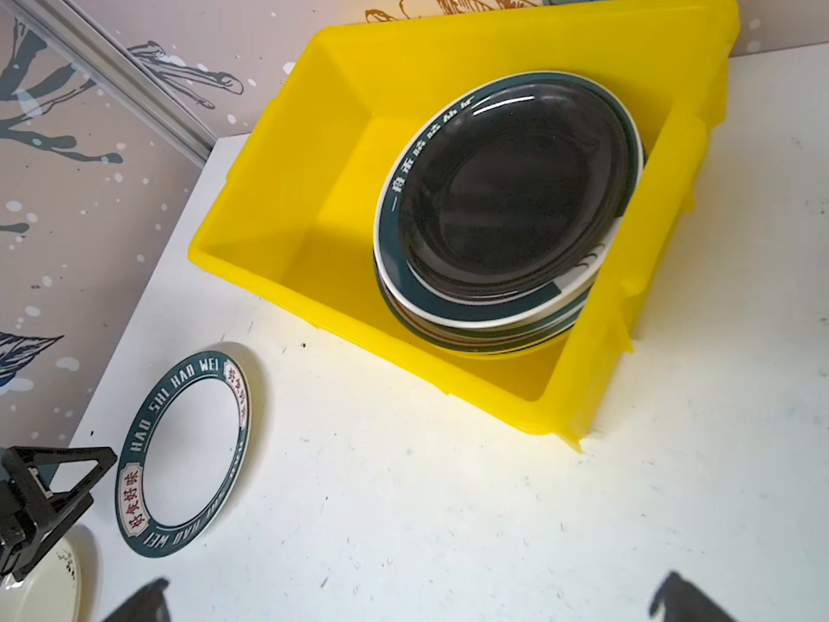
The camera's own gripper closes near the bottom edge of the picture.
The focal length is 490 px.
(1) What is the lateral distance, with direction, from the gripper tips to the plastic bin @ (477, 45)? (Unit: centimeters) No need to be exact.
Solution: 5 cm right.
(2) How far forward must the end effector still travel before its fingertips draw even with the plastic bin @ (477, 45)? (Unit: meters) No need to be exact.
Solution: 0.36 m.
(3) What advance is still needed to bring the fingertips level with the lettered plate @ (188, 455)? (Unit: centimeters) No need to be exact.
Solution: 31 cm.
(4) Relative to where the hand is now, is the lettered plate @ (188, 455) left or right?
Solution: Left.
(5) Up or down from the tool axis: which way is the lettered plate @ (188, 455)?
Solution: Down.
